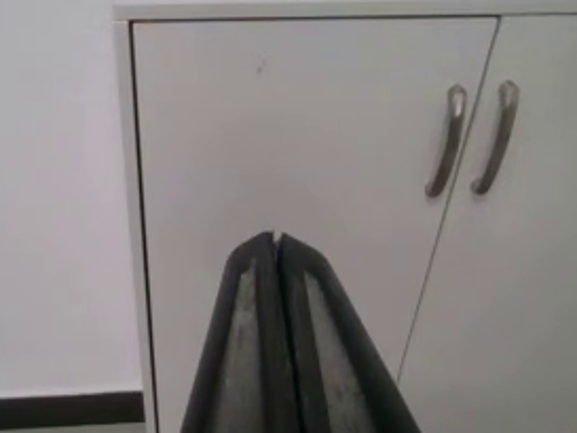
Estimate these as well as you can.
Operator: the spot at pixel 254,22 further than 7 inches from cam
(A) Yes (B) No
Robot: A
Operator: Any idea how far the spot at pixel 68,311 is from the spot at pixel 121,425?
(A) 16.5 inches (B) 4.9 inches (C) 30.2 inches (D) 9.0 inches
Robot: D
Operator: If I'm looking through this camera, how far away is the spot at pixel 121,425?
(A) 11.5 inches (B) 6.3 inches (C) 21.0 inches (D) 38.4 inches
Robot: D
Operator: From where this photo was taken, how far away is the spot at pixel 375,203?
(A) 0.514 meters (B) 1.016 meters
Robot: A
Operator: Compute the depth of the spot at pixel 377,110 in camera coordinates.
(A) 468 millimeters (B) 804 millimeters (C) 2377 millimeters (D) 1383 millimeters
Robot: A
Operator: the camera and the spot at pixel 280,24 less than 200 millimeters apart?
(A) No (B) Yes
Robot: A
